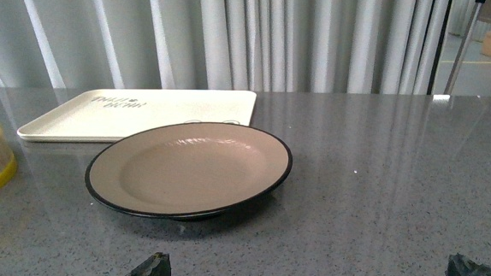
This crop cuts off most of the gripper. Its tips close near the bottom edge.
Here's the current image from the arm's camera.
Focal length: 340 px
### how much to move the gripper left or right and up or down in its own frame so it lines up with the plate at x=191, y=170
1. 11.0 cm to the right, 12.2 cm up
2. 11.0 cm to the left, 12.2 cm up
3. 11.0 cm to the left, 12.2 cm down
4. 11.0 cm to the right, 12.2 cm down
3. 11.0 cm to the left, 12.2 cm down

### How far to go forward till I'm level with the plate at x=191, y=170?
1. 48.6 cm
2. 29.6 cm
2. 29.6 cm

